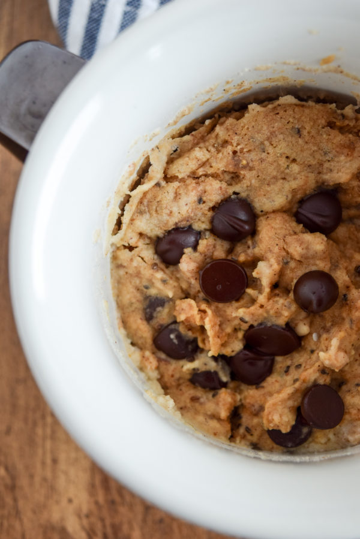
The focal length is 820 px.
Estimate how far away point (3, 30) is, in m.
0.224
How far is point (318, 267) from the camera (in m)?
0.170
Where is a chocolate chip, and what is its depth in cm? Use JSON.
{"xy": [272, 339], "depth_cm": 17.0}
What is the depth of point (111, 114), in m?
0.148
